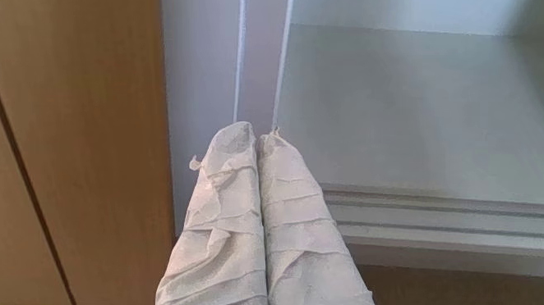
Do you think the spot at (352, 23) or the spot at (396, 207) is closer to the camera?
=> The spot at (396, 207)
How far does the spot at (434, 285) lie from the point of view of this shot, in cm?
=> 93.5 centimeters
From this vantage point, how far off is the spot at (516, 150), in cm?
=> 107.0 centimeters
